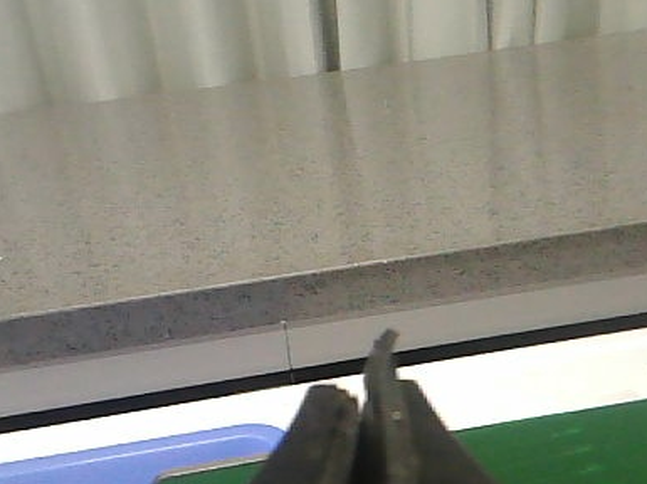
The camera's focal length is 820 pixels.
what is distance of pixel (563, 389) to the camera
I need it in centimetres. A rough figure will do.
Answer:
59 centimetres
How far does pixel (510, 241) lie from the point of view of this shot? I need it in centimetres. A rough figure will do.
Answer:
61 centimetres
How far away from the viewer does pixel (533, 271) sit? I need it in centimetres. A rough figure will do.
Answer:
61 centimetres
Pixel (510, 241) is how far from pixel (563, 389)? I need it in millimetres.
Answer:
114 millimetres
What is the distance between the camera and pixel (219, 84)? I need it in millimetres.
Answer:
1195 millimetres
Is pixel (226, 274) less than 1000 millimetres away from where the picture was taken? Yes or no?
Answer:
Yes
